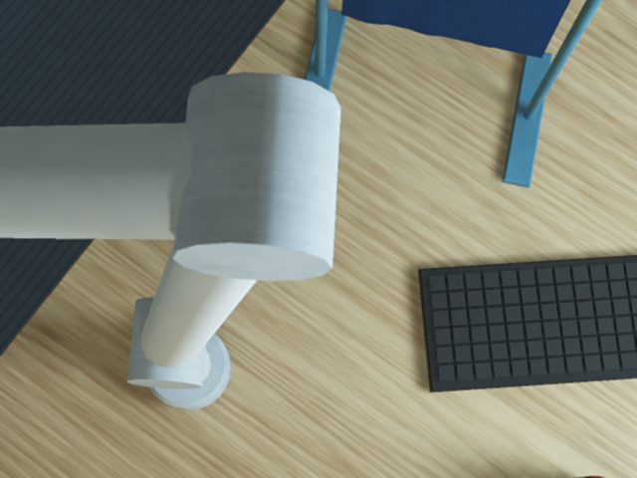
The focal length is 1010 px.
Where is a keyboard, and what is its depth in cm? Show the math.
Location: (530, 323)
Edge pixels: (527, 262), (535, 384)
Apparent size = √((535 - 527)² + (384 - 262)²) = 122 px
Real size ≈ 12.9 cm
Distance = focal length × real size / apparent size = 1010 × 12.9 / 122 = 106.8 cm
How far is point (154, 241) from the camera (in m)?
1.088
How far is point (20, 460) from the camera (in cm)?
102.8
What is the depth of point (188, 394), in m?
1.012
